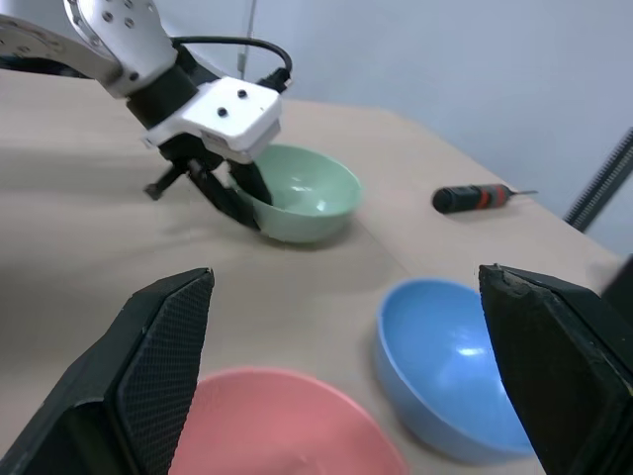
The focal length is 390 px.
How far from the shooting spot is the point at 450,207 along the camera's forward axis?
50.9cm

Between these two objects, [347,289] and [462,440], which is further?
[347,289]

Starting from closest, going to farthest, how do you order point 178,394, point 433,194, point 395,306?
point 178,394, point 395,306, point 433,194

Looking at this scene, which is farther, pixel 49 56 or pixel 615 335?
pixel 49 56

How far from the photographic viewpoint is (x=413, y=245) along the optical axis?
431 millimetres

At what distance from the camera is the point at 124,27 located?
245 mm

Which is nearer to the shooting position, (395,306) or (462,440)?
(462,440)

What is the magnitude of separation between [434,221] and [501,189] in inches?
5.47

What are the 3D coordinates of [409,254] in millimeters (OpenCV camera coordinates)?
(105, 19, 414)

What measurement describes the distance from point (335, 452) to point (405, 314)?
0.116 meters

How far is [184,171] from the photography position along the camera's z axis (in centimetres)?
31.7

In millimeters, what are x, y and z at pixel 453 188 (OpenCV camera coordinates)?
(189, -64, 514)

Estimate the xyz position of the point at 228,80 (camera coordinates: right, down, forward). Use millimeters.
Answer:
(-59, -112, 279)

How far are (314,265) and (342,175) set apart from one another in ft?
0.425

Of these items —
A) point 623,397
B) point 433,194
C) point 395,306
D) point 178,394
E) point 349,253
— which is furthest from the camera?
point 433,194

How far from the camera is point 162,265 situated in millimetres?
303

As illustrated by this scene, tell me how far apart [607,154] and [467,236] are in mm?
466

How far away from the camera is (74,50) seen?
0.232 meters

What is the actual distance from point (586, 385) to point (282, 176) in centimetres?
38.6

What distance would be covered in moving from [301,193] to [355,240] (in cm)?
8.3

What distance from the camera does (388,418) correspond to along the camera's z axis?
0.249 metres

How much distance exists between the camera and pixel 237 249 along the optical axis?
13.45 inches

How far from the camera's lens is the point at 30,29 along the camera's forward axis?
0.217 metres
